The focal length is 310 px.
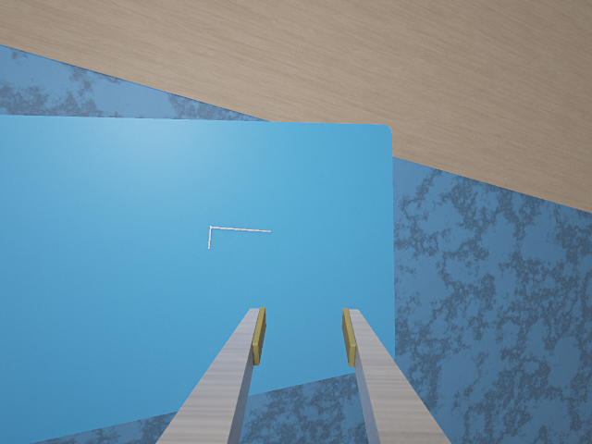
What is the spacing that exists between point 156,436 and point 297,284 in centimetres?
26.1

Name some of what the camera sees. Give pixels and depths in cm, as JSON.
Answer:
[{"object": "hex key", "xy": [231, 228], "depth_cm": 40.0}]

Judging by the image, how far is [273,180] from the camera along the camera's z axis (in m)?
0.414

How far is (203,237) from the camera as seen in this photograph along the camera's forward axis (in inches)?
15.51

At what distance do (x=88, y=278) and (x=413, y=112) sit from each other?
1.209m

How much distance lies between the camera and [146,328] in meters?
0.383

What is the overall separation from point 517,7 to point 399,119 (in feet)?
2.476

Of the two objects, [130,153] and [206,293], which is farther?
[206,293]

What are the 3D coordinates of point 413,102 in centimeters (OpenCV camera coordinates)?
(45.9, -46.6, 121.1)

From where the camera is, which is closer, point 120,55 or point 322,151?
point 322,151

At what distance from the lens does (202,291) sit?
398 mm

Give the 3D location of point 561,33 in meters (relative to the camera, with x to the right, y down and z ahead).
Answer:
(1.188, -0.844, 1.396)

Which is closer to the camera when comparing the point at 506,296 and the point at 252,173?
the point at 252,173

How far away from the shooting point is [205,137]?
1.265 feet

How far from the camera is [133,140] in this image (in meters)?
0.364

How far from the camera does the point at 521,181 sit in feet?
4.576

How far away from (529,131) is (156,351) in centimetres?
167.0

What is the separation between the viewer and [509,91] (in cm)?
133.8
